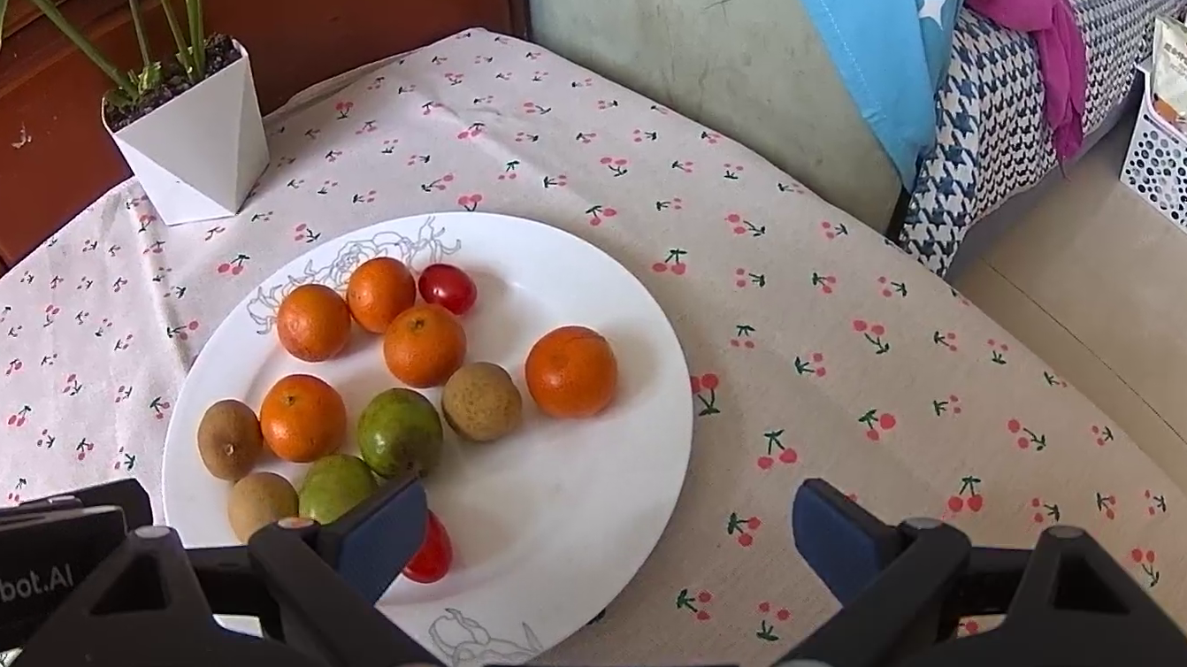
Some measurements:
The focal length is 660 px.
Numbering them 1 and 2 from the right in this photo, which gets number 1, the kiwi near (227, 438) or the red tomato near (443, 286)? the red tomato
If a robot sorting these two by position mixed up its rule and ordered them right-to-left instead of left-to-right, which comes first, the red tomato near (443, 286) or the kiwi? the red tomato
